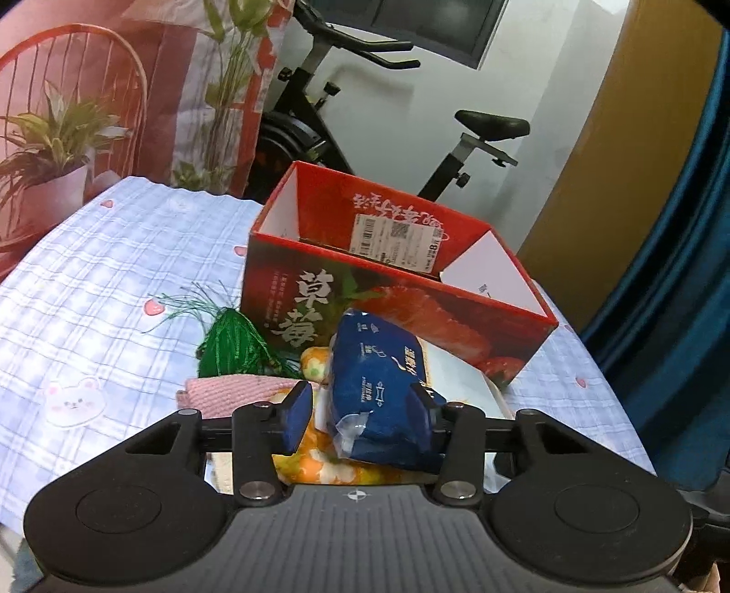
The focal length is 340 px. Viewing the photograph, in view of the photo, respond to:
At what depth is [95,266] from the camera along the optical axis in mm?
325

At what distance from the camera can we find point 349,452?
0.538 ft

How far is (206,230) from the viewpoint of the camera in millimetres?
461

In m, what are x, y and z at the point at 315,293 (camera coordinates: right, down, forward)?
(-0.036, -0.013, 0.281)

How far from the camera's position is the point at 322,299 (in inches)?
11.22

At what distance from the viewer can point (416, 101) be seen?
115.1cm

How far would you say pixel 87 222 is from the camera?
1.227 feet

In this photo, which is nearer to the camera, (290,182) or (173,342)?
(173,342)

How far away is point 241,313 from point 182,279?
143 mm

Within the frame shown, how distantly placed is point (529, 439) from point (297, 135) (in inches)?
45.72

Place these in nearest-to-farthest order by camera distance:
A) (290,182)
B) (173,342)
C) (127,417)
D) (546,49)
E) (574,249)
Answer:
(127,417) < (173,342) < (290,182) < (574,249) < (546,49)

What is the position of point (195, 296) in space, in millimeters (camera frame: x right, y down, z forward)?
(-183, -15, 352)

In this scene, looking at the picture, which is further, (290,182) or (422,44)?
(422,44)

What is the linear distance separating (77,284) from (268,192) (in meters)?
0.946

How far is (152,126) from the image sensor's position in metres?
0.533

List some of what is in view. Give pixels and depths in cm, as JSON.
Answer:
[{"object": "pink knitted cloth", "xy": [237, 392], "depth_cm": 24.1}, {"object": "checked bedspread", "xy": [114, 274], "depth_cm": 33.1}, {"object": "dark blue tissue pack", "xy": [379, 388], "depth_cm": 19.5}]

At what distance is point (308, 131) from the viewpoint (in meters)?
1.029

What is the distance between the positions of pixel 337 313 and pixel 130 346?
0.204 m
